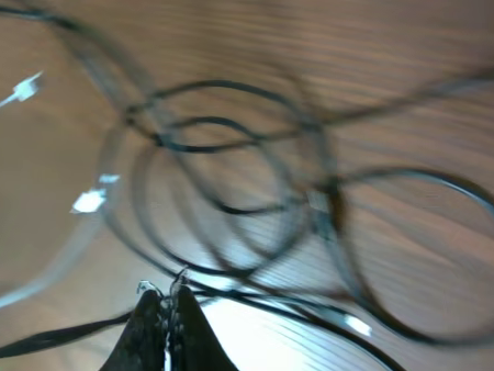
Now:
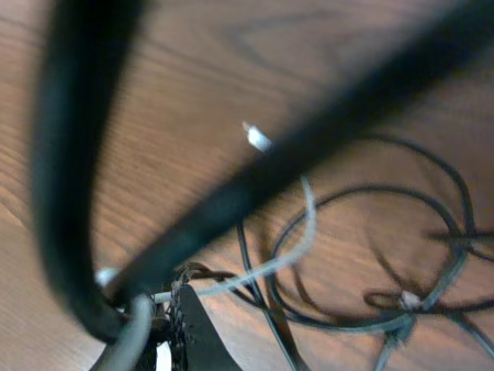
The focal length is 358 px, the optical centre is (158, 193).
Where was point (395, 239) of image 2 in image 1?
[406, 70]
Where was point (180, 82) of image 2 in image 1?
out of view
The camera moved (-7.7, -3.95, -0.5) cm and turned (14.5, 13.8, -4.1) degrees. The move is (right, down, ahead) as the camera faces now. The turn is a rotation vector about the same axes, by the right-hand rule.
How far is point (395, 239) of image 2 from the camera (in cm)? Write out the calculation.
Match in image 1: (406, 70)
Lens distortion: small
Without the rotation = (406, 70) rotated by (-14.5, -13.8, 4.1) degrees = (291, 186)
Shift in x = 291 - 395 = -104 px
Pixels from centre = 291 - 158 = 133 px
Depth = (focal length × move right - pixels from centre × move ahead) / shift = (358 × (-7.7) - 133 × (-0.5)) / (-104) = (-2756.6 - (-66.5)) / (-104) = -2690.1 / (-104) = 25.9 cm
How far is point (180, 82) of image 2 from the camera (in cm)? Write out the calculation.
Match in image 1: out of view, so can't triangulate
Estimated depth ≈ 34.4 cm
